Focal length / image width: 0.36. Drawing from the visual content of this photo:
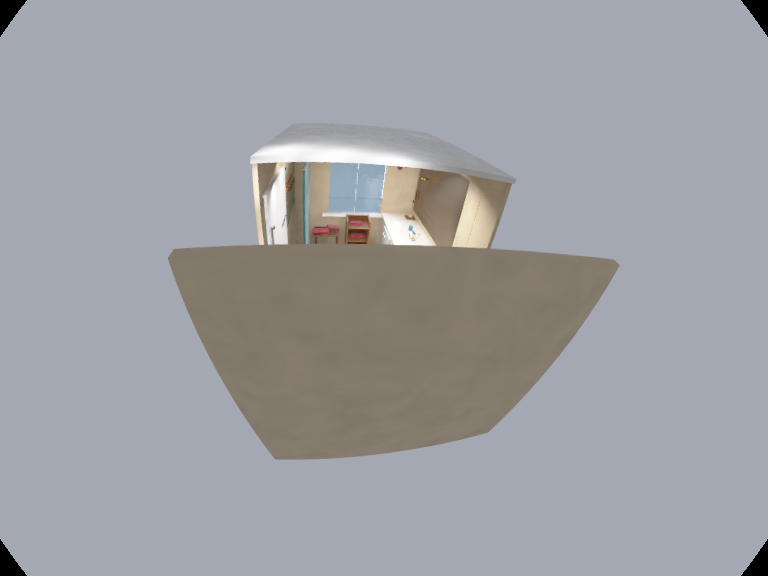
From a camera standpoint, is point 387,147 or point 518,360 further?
point 387,147

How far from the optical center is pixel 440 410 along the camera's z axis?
85.50 inches

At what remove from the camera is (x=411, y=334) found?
4.672 feet

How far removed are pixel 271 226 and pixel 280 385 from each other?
1.800 meters

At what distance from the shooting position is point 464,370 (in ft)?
5.871

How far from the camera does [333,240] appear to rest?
5.988 metres

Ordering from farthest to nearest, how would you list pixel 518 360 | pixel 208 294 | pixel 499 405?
pixel 499 405, pixel 518 360, pixel 208 294

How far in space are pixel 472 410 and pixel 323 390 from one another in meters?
1.497

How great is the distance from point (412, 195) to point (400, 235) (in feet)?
4.221

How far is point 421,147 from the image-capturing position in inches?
120.50

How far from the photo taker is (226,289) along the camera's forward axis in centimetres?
104.0

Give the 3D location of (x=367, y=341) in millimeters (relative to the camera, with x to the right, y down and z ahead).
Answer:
(-85, 274, 1397)

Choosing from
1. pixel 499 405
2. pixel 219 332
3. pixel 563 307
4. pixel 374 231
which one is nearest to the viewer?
pixel 219 332

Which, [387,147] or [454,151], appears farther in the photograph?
[454,151]

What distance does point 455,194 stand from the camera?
378.5 centimetres

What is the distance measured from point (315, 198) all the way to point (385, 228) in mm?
1559

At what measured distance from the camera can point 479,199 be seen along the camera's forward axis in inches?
126.27

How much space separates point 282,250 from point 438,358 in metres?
1.108

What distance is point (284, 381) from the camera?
1.516m

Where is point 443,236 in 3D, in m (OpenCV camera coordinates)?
(0.944, -0.817, 4.268)

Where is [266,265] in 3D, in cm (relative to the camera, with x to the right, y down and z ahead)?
(-45.8, -8.8, 101.0)

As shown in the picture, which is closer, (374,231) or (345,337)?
(345,337)

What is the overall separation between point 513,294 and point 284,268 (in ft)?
3.766
